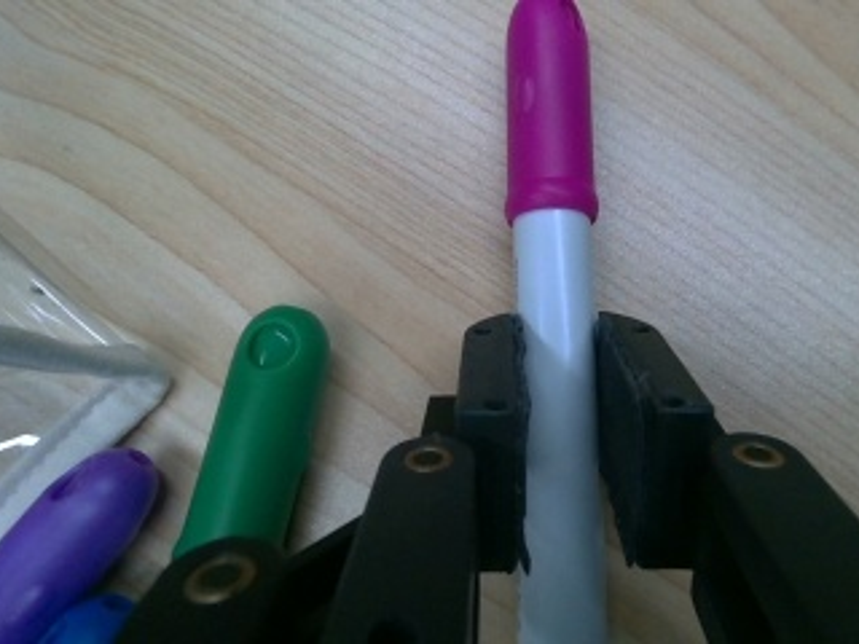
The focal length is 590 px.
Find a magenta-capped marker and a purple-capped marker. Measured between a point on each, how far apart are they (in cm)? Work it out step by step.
Magenta-capped marker: at (551, 253), depth ≈ 8.7 cm
Purple-capped marker: at (65, 529), depth ≈ 9.5 cm
Gap across the image ≈ 9.1 cm
Depth gap = 9.5 - 8.7 = 0.8 cm
Total distance = sqrt(gap across the image^2 + depth gap^2) = sqrt(9.1^2 + 0.8^2) = 9.1 cm
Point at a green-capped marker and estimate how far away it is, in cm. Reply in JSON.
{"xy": [261, 414], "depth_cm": 9.9}
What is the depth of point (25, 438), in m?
0.112
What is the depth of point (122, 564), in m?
0.108
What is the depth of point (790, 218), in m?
0.119
